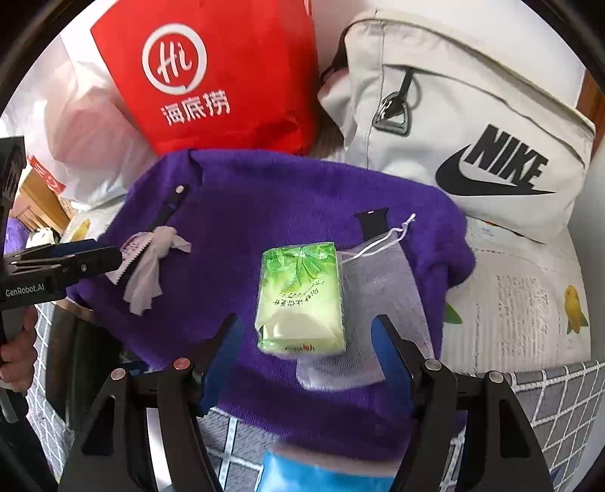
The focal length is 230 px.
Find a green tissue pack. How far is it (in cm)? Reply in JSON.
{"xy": [299, 311], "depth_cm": 14.2}
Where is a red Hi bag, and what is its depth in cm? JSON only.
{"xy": [204, 74], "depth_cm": 15.3}
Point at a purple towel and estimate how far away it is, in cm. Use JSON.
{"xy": [250, 202], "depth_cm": 22.5}
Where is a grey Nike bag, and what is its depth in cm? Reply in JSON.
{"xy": [423, 105], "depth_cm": 14.2}
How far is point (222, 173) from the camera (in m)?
0.241
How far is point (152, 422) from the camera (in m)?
0.128
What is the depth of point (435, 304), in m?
0.133
